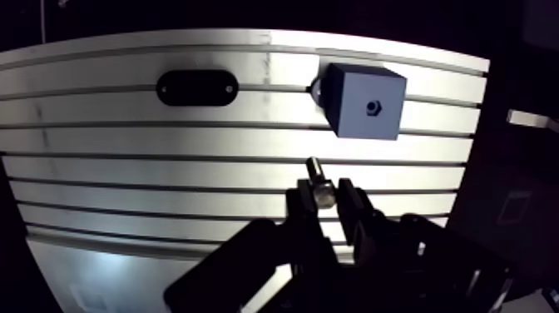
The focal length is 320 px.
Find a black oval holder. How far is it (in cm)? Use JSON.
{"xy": [197, 86], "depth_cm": 37.3}
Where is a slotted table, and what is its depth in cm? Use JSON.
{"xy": [150, 171], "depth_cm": 43.9}
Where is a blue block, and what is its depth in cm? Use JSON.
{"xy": [367, 104], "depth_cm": 33.3}
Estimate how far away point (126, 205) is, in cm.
46.4
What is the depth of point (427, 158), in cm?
44.2
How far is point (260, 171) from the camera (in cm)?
44.4
